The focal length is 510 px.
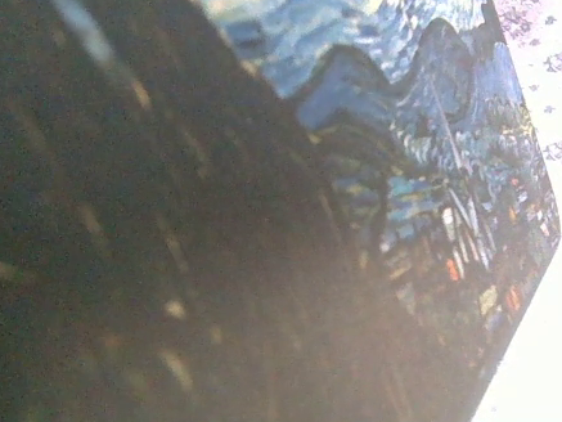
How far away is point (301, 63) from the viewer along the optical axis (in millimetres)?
63

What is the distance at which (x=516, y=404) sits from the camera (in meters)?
0.673

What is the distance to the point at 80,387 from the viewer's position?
0.121ft

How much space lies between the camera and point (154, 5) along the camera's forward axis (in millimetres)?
48

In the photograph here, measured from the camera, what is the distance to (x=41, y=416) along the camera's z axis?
1.37 inches

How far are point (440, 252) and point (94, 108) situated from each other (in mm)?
56

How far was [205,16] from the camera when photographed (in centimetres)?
5.3

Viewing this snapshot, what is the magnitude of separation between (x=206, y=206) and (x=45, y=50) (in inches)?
0.73

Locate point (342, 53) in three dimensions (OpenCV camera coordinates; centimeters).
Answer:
(0.8, -2.1, 7.0)

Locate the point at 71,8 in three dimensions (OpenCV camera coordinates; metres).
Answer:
(-0.017, -0.017, 0.042)

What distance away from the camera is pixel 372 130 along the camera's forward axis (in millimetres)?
71

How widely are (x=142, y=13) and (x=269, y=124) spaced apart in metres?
0.017

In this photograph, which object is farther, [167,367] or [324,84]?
[324,84]

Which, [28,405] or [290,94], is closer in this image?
[28,405]

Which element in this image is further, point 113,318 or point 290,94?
point 290,94

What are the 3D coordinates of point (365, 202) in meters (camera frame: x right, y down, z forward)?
(0.011, -0.001, 0.067)

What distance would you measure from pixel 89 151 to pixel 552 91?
759mm

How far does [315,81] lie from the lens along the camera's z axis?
6.4cm

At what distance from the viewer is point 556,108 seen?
2.231ft

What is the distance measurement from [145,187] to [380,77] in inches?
1.75

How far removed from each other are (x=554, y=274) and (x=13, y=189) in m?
0.748
